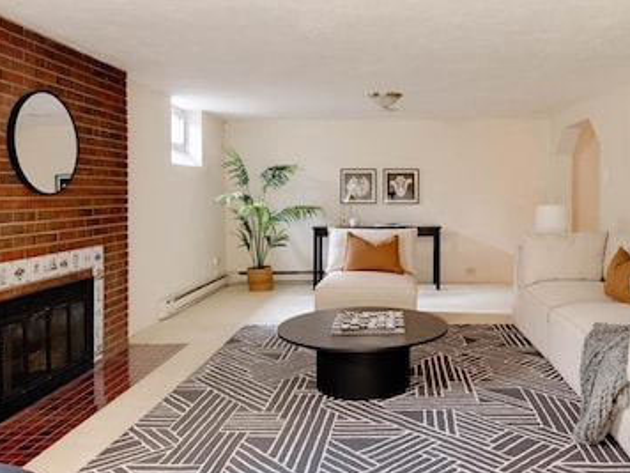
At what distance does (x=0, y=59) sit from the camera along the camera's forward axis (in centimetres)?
317

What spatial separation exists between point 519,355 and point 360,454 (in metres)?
1.86

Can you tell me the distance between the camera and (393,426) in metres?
2.93

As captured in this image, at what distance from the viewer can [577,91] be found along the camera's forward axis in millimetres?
5003

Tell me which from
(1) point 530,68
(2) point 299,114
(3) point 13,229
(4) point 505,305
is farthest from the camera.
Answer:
(2) point 299,114

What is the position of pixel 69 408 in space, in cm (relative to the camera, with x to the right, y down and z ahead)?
(-137, 96, 337)

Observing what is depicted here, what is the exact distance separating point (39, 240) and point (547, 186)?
569cm

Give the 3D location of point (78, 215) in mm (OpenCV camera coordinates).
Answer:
(-1591, -155, 3983)

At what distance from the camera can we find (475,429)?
285cm

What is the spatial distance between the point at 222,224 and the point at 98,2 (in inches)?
186

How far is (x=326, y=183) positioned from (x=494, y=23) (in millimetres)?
4523

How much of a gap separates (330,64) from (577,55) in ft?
5.75

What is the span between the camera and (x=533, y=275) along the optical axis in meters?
4.53

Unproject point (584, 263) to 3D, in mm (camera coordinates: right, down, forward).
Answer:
(2203, 214, 4440)

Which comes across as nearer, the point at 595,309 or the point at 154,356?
the point at 595,309

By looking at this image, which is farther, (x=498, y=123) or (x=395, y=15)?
(x=498, y=123)

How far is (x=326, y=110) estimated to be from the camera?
21.0ft

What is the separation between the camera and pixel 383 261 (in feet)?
17.6

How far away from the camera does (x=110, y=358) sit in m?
4.29

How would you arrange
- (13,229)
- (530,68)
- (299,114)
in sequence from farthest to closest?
(299,114) → (530,68) → (13,229)

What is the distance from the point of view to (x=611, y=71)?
13.6 feet

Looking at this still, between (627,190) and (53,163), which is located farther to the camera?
(627,190)

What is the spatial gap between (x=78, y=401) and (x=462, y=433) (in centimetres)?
220
